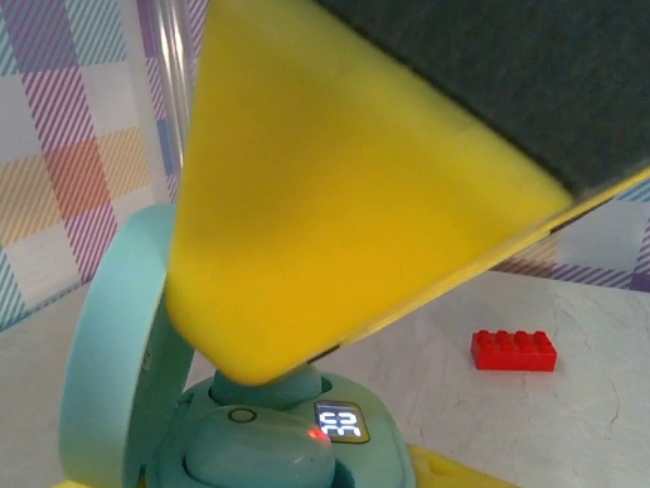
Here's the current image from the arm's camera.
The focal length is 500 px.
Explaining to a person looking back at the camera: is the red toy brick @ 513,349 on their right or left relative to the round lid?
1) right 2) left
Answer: 2
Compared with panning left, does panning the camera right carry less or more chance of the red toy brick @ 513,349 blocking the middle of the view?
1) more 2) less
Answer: 1
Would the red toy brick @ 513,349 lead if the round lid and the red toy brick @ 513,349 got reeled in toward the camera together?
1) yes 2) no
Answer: 2
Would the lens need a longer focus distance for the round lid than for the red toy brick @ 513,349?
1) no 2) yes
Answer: 1
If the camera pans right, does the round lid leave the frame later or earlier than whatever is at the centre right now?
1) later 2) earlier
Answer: 2
